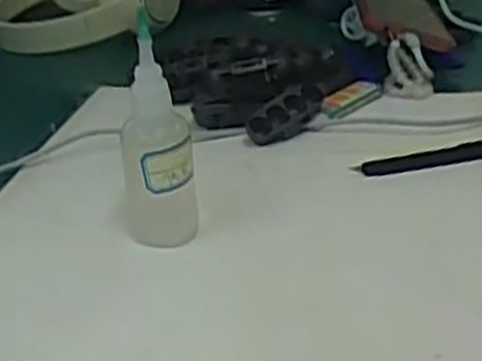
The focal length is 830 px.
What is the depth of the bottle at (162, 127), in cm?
43.8
